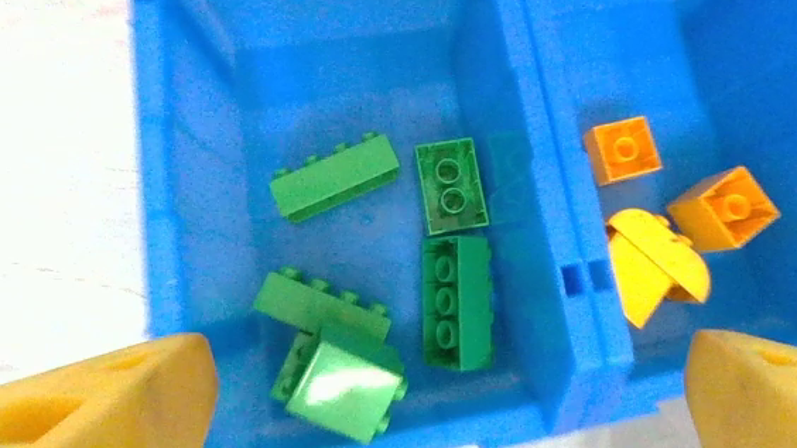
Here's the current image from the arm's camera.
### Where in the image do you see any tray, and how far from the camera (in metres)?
column 530, row 24, 0.224 m

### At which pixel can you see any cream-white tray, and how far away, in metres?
No cream-white tray in view, so I can't say.

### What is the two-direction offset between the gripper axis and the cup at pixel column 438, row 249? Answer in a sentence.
I can't find the cup in this picture.

